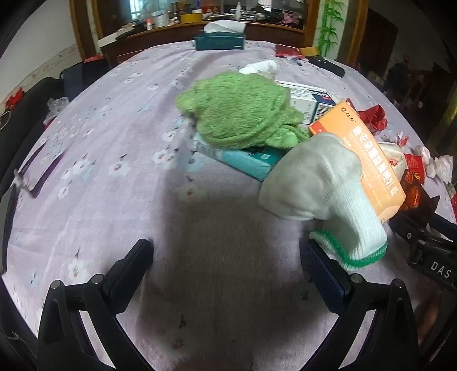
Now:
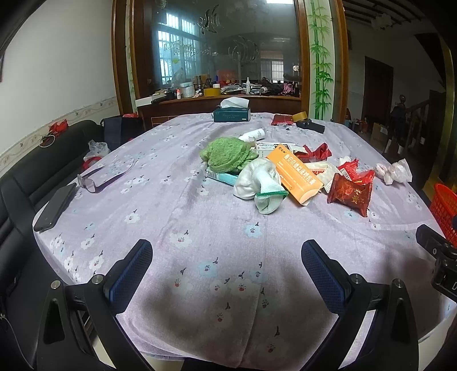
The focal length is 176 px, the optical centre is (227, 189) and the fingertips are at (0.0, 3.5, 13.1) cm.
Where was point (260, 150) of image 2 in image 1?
[291, 99]
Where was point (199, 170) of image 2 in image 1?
[179, 142]
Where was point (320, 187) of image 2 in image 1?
[401, 202]
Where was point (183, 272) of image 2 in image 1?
out of view
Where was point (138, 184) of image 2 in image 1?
[80, 175]
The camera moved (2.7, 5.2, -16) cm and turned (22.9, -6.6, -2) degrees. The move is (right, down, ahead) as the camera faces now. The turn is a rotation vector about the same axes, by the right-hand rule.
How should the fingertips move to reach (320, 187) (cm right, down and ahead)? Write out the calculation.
In image 1: (401, 202)
Lens distortion: too large to triangulate
Depth ~ 22.3 cm
Right of the camera ~ 13.0 cm
Down from the camera ~ -0.4 cm
Offset = (right, down, depth) - fingertips = (13.0, -0.4, 22.3) - (0.0, 3.5, 13.1) = (13.0, -3.9, 9.2) cm
Would the fingertips close on that exact spot? no
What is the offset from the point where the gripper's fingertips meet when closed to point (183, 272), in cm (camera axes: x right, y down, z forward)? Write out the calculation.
In image 1: out of view, so can't triangulate
Depth ~ 16.0 cm
Right of the camera ~ -4.4 cm
Down from the camera ~ 8.4 cm
Offset = (right, down, depth) - fingertips = (-4.4, 8.4, 16.0) - (0.0, 3.5, 13.1) = (-4.4, 4.9, 2.9) cm
Would the fingertips close on that exact spot? no
